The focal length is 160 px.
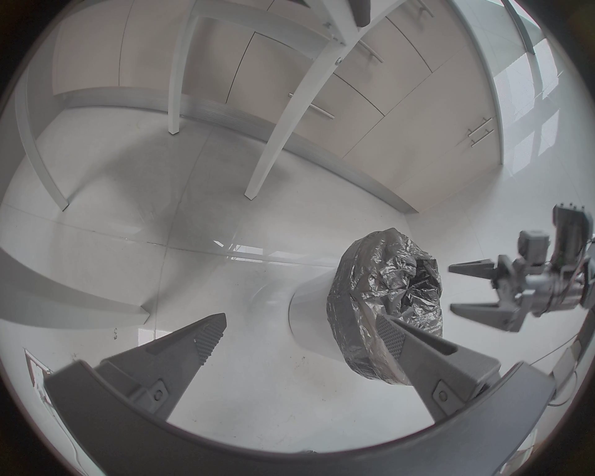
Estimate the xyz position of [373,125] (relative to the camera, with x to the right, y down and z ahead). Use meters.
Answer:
(0.256, -0.384, 0.443)

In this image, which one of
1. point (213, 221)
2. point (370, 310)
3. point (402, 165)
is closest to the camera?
point (370, 310)

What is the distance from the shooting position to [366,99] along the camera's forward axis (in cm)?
36.6

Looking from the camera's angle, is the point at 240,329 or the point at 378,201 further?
the point at 378,201

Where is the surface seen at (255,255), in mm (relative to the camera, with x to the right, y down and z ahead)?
(-100, 40, 368)

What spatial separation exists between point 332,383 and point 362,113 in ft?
2.590

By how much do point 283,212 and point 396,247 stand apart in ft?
1.106

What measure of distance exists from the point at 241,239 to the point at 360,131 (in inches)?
20.48

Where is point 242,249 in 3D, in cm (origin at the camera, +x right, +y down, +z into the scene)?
(-12.8, 2.5, 35.7)

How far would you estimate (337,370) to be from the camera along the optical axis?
347mm

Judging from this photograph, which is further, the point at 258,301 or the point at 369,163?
the point at 369,163

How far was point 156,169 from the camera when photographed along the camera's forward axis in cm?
30.5

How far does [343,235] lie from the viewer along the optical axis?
1.864 ft

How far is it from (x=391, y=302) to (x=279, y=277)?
269mm

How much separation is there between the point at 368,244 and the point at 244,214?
30.7 cm

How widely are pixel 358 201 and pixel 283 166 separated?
0.400 metres

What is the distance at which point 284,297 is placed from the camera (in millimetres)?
364

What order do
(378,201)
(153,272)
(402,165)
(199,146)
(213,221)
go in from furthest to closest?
(378,201) → (402,165) → (199,146) → (213,221) → (153,272)

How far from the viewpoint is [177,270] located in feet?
0.874

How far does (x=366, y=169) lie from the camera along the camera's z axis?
24.89 inches

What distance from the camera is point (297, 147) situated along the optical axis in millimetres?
589

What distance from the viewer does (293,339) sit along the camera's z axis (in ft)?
1.080

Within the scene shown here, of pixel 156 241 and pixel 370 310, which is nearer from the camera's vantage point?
pixel 370 310
